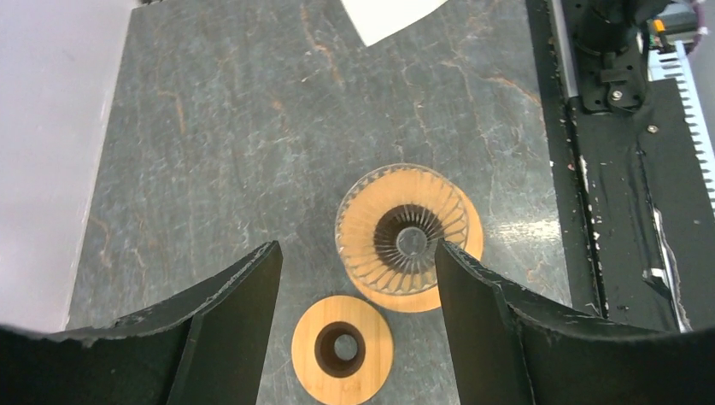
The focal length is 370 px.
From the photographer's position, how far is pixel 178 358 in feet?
0.22

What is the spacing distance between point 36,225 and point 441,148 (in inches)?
23.41

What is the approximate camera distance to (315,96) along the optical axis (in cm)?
55.4

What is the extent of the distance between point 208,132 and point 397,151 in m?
0.31

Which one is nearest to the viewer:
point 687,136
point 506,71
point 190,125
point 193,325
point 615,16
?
point 193,325

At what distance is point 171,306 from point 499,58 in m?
0.52

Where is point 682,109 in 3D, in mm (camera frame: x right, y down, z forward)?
(365, -104, 407)

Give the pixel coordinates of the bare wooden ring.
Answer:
(342, 349)

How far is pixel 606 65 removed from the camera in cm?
43.3

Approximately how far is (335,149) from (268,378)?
12.23 inches

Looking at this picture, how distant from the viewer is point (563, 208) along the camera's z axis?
0.42 m

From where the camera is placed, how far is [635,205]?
0.40 m

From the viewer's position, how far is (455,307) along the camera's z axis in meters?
0.12

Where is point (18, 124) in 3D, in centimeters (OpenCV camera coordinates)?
(-48.8, -11.3, 53.2)

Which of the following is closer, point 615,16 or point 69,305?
point 615,16

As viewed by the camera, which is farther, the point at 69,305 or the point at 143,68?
the point at 143,68

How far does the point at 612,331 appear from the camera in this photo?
6.4 cm

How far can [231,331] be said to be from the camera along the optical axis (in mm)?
93
